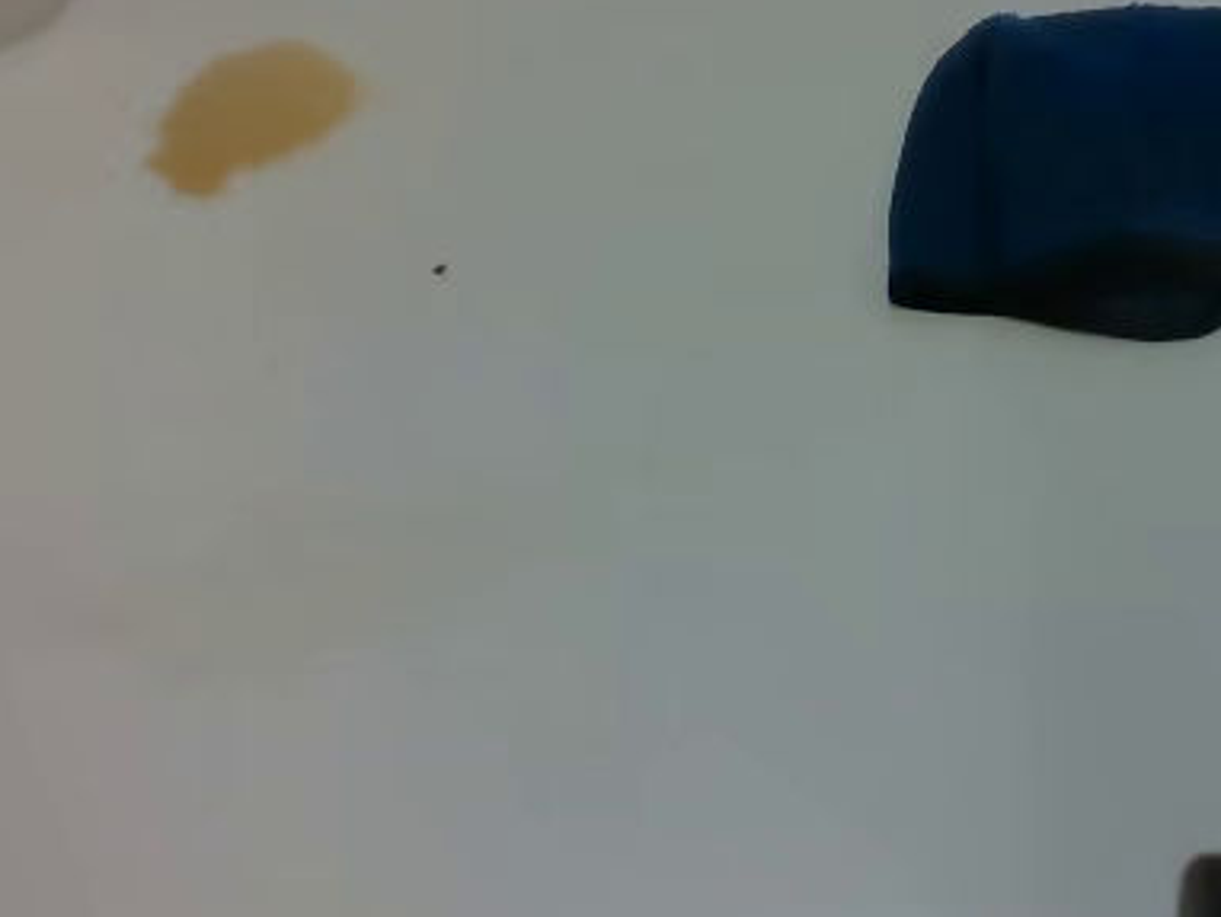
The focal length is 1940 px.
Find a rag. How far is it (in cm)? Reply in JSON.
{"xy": [1110, 177], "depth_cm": 60.4}
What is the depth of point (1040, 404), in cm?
57.3
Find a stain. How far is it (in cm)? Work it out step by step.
Position in the image: (254, 110)
Edges: (148, 160), (340, 64)
Span in pixels = √((340 − 148)² + (160 − 64)²) = 215 px
True span ≈ 6.8 cm
Depth = focal length × true span / span in pixels = 1940 × 6.8 / 215 = 61.4 cm
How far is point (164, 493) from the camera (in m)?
0.559
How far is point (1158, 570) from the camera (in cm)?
54.4
